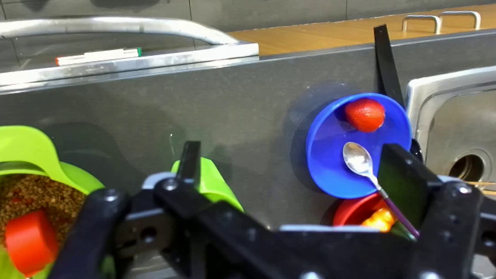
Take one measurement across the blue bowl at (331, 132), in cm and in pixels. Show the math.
Actual span ≈ 13.9 cm
Edges: (319, 187), (390, 98)
Span in pixels = √((390 − 319)² + (187 − 98)²) = 114 px
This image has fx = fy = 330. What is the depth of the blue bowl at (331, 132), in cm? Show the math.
Distance from the camera = focal length × actual span / span in pixels = 330 × 13.9 / 114 = 40.2 cm
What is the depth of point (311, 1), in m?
1.30
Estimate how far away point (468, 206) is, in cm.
10.1
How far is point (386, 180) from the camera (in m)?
0.15
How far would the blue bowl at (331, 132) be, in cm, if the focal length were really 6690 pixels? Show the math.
Distance from the camera = focal length × actual span / span in pixels = 6690 × 13.9 / 114 = 815.7 cm
